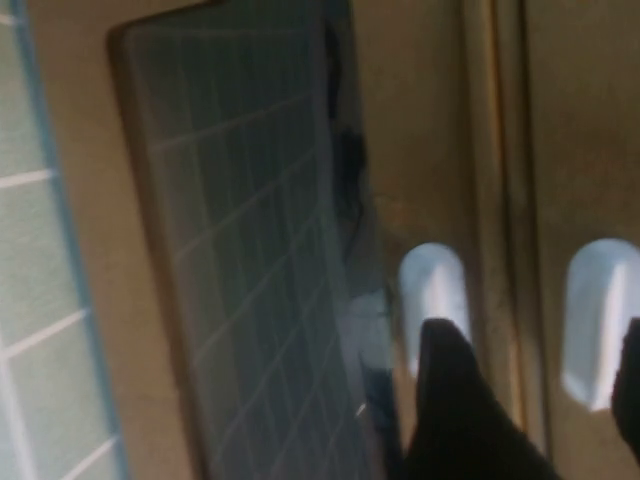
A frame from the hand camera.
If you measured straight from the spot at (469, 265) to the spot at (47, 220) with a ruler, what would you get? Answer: Just about 150 millimetres.
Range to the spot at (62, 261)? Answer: I'd say 215 millimetres.
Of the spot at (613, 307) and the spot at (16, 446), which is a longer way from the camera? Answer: My answer is the spot at (16, 446).
